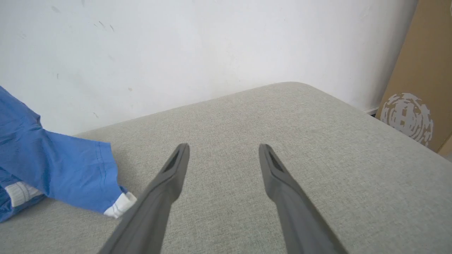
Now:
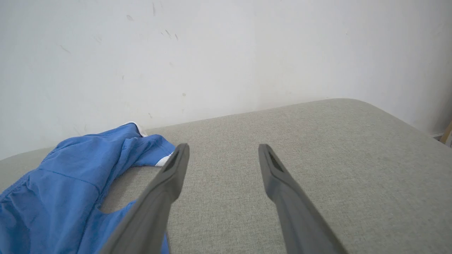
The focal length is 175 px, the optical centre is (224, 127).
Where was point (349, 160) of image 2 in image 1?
[281, 136]
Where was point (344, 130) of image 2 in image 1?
[280, 110]
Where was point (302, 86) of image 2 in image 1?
[250, 73]
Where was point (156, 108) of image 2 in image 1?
[101, 106]
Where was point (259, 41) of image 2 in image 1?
[201, 30]
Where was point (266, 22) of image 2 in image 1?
[206, 10]
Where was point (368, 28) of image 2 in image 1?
[303, 14]
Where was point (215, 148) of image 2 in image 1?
[159, 139]
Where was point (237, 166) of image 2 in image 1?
hidden
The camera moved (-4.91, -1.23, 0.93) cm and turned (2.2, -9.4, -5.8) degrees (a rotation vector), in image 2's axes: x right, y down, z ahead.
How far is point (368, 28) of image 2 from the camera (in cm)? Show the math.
Same point in image 1: (303, 14)
Lens distortion: too large to triangulate
Depth ≈ 43.8 cm
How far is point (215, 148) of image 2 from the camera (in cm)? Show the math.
Same point in image 1: (159, 139)
Lens distortion: small
With the camera's turn undone = (159, 139) rotated by (-2.2, 9.4, 5.8) degrees = (189, 140)
Parallax in x = 189 − 215 = -26 px
Pixels from centre = 189 − 224 = -35 px
Depth = (focal length × move right − pixels from centre × move ahead) ÷ parallax = (175 × (-4.91) − (-35) × 0.93) ÷ (-26) = (-859.25 − (-32.55)) ÷ (-26) = -826.7 ÷ (-26) = 31.8 cm
